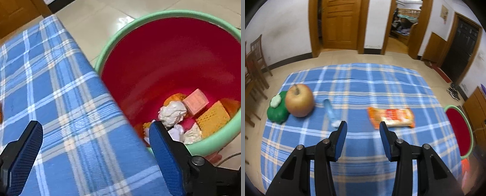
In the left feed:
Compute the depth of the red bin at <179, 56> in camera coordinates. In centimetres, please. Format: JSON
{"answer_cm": 36}

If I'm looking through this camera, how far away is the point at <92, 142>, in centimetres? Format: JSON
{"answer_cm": 20}

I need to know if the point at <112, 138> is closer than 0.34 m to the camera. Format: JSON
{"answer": true}

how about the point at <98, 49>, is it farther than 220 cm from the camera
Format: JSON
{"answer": false}

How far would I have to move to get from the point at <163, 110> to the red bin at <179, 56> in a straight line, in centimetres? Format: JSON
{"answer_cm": 13}

